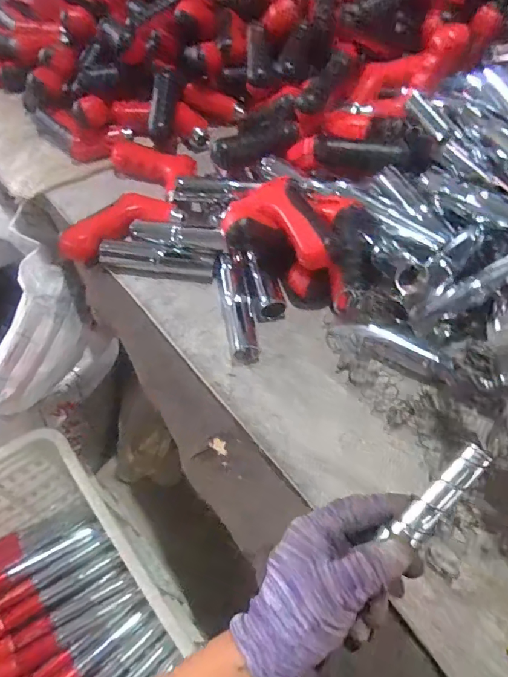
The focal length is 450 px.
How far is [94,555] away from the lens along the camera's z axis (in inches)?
31.60

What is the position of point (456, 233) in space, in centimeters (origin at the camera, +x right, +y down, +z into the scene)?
(19.7, -10.2, 44.2)

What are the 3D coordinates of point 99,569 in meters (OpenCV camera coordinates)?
(-0.269, 0.402, 0.790)

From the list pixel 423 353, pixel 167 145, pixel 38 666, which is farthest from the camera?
pixel 38 666

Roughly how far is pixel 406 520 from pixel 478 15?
1.795 feet

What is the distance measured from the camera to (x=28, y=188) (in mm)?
584

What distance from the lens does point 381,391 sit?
0.415m

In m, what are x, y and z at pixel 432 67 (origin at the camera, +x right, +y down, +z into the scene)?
(0.197, -0.300, 0.502)

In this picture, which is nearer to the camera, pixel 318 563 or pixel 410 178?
pixel 318 563

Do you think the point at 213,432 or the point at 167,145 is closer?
the point at 213,432

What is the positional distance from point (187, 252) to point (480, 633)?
419 mm

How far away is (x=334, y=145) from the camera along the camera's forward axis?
0.475 meters

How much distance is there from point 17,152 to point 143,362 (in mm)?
374

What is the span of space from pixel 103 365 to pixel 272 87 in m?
0.490

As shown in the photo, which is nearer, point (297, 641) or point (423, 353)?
point (297, 641)

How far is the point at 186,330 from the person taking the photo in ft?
1.530

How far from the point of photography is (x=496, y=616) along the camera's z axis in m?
0.320

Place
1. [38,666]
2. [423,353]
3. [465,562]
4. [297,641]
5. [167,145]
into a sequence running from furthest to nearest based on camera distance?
[38,666], [167,145], [423,353], [465,562], [297,641]

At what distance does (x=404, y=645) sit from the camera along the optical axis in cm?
31.1

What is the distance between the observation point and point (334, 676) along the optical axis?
12.21 inches

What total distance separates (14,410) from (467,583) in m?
0.622

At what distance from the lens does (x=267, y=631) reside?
27.2 cm

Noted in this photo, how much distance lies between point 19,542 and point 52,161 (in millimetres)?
639
